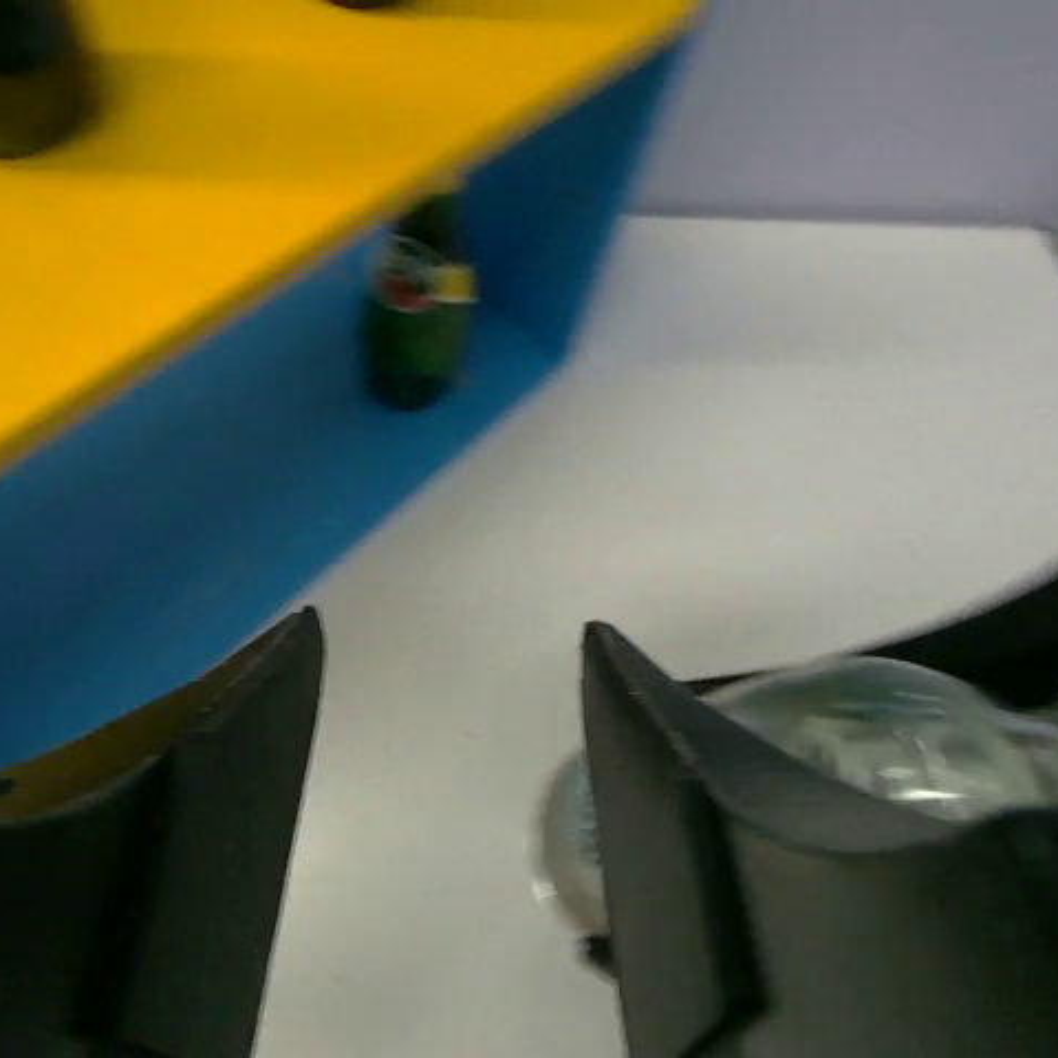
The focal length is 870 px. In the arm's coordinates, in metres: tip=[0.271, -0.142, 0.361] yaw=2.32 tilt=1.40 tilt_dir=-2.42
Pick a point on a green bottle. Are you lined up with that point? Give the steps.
Green bottle: at (422, 287)
Going straight down, the gripper lands at: (347, 892)
Error right in the picture ≈ 0.007 m
Error up in the picture ≈ 0.301 m
Picture right, in the arm's axes = (cos(yaw), sin(yaw)) = (cos(2.32), sin(2.32)) = (-0.681, 0.732)
Picture up, in the arm's axes = (-sin(yaw), cos(yaw)) = (-0.732, -0.681)
Move = error right × picture right + error up × picture up = 0.007 × (-0.681, 0.732) + 0.301 × (-0.732, -0.681) = (-0.225, -0.200) m
Target = tip + move = (0.271, -0.142) + (-0.225, -0.200) = (0.046, -0.342) m
Length of the move = √((-0.225)² + (-0.200)²) = 0.301 m
Lined up (within 0.02 m)? 0.301 ≥ 0.02, so no
